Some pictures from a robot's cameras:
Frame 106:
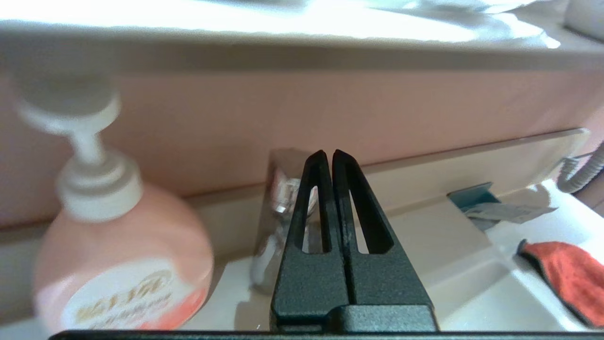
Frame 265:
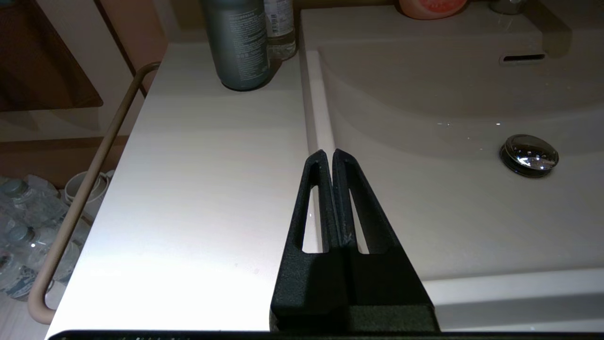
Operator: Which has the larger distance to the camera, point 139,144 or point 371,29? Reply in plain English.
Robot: Looks like point 371,29.
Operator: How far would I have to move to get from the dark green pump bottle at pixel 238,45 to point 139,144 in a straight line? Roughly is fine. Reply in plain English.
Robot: roughly 17cm
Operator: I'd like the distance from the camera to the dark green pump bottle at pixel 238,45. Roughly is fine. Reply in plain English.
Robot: Approximately 37cm.
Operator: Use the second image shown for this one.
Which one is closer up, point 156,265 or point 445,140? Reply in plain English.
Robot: point 156,265
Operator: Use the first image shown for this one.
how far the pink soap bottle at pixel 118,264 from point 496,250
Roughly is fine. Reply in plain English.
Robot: It's about 42cm.
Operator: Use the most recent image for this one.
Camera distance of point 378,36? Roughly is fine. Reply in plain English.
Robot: Its depth is about 41cm.
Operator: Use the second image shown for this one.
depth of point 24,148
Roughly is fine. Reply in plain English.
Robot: It's about 72cm away.
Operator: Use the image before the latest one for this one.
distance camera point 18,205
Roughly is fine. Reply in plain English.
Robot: Looks like 21cm.
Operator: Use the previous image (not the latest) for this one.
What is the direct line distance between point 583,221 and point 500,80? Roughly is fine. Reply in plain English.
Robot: About 43cm, straight-line.
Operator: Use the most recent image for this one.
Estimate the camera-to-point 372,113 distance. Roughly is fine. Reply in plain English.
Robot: Point 372,113 sits about 44cm away.
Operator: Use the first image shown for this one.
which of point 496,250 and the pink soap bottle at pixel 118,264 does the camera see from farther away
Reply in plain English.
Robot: The farther one is point 496,250.
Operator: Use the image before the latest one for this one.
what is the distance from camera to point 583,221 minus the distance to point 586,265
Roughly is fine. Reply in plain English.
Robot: About 11cm further away.
